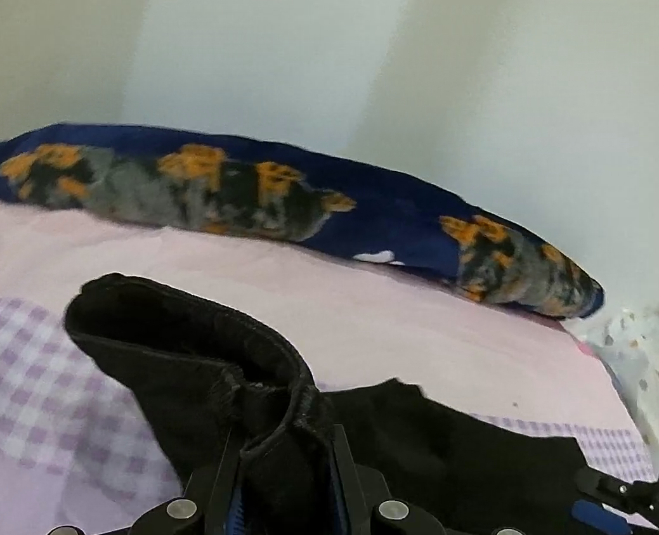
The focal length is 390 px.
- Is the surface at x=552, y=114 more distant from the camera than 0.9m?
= no
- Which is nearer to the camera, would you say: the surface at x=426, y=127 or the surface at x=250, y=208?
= surface at x=250, y=208
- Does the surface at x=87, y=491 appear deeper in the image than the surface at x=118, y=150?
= no
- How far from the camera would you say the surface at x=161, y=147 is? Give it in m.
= 0.418
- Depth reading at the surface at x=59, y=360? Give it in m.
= 0.238
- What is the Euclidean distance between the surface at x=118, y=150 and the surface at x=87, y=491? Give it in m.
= 0.373
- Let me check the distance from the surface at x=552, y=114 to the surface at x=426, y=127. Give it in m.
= 0.257
